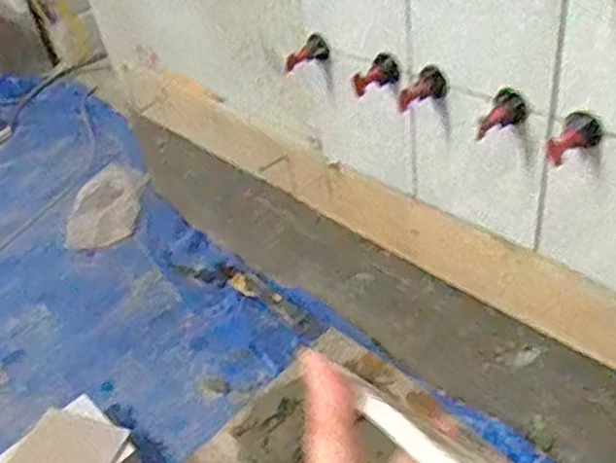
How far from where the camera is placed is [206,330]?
3.910 feet

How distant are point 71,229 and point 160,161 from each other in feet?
0.898

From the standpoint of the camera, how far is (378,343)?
1025mm

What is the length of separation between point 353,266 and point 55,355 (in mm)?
595

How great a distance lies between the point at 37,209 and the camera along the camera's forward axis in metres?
1.614

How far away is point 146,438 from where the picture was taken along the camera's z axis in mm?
1013

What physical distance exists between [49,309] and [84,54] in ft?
3.767

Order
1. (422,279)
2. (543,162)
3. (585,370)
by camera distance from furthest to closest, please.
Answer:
(422,279) > (585,370) > (543,162)

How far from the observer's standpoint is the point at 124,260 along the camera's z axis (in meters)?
1.386

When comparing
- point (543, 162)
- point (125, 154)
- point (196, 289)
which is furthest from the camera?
point (125, 154)

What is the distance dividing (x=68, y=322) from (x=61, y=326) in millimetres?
14

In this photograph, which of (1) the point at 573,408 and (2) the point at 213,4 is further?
(2) the point at 213,4

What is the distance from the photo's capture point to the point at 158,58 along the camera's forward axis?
1123 millimetres

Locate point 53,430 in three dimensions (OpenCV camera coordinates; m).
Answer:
(-0.374, 0.292, 0.948)

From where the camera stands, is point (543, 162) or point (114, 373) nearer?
point (543, 162)

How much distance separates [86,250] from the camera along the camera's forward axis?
1416mm

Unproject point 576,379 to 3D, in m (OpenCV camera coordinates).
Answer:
(0.305, 0.168, 0.731)

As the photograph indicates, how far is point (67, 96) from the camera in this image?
2111 millimetres

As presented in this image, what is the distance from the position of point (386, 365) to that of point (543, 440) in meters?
0.265

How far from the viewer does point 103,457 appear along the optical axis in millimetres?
915

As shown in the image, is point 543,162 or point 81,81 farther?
point 81,81

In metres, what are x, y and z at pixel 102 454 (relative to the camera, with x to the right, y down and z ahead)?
(-0.293, 0.318, 0.919)

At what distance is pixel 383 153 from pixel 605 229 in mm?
267
